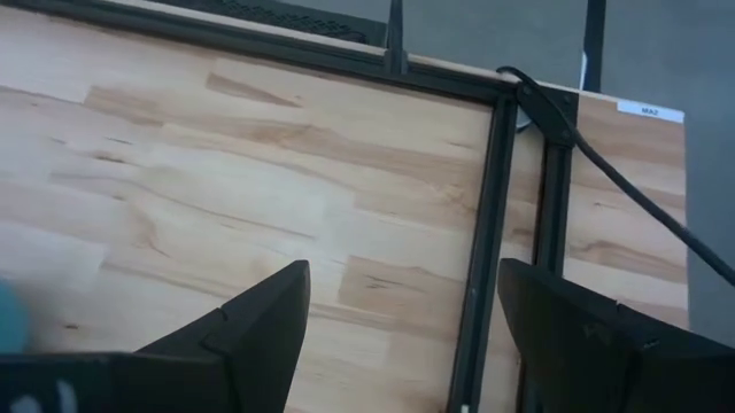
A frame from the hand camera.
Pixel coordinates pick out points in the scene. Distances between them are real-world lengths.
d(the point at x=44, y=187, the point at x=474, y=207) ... 41.0 centimeters.
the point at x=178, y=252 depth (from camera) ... 33.3 centimeters.
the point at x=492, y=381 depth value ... 30.5 centimeters.
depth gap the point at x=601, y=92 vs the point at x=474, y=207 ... 105.3 centimeters.
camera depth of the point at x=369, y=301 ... 32.2 centimeters.
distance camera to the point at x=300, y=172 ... 35.8 centimeters.
